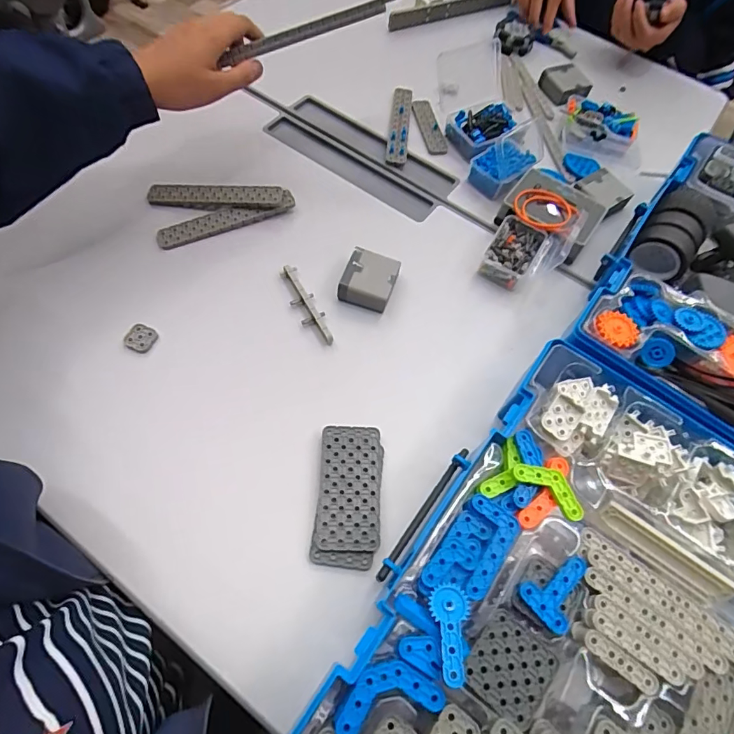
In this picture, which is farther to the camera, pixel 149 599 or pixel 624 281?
pixel 624 281

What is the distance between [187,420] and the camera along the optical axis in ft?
1.374

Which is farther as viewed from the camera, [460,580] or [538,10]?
[538,10]

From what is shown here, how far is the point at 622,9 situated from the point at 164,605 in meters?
0.907

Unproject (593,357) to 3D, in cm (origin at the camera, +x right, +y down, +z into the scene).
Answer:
(19.1, -0.8, 39.0)

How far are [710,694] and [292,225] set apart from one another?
0.527m

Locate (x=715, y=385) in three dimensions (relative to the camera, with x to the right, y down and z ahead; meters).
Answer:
(0.299, 0.016, 0.396)

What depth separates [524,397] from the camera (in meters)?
0.370

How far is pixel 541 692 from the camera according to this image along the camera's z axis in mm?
291

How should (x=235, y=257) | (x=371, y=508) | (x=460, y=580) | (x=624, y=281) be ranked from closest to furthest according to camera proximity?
(x=460, y=580) < (x=371, y=508) < (x=624, y=281) < (x=235, y=257)

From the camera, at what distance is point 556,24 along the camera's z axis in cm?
71.5

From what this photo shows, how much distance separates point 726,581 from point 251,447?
1.245 ft

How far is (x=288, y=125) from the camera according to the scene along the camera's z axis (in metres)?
0.593

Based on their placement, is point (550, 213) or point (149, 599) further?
point (550, 213)

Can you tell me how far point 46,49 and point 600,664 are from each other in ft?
2.063

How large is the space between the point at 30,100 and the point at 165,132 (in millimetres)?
198

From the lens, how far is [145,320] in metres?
0.448

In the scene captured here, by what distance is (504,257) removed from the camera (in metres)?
0.489

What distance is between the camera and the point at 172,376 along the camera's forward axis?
0.432m

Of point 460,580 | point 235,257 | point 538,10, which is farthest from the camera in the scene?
point 538,10

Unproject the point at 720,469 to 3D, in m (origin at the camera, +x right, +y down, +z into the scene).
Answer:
(0.279, 0.081, 0.363)

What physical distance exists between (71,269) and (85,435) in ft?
0.614

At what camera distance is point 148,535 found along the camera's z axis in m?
0.367
